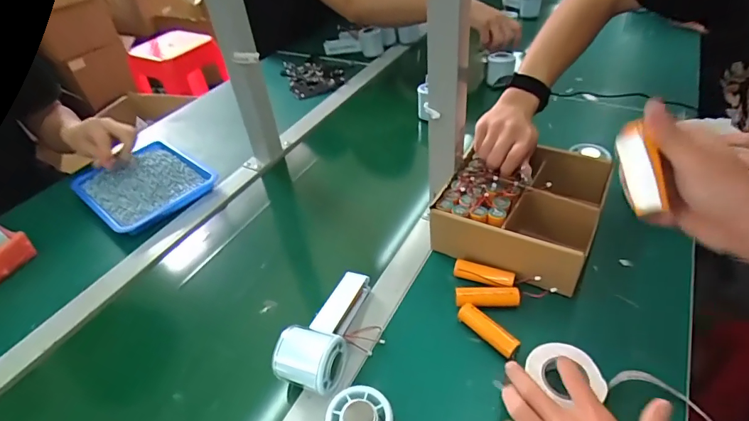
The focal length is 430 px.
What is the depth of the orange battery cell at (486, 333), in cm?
46.3
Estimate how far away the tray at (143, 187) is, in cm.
72.8
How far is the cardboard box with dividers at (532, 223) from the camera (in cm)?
57.1
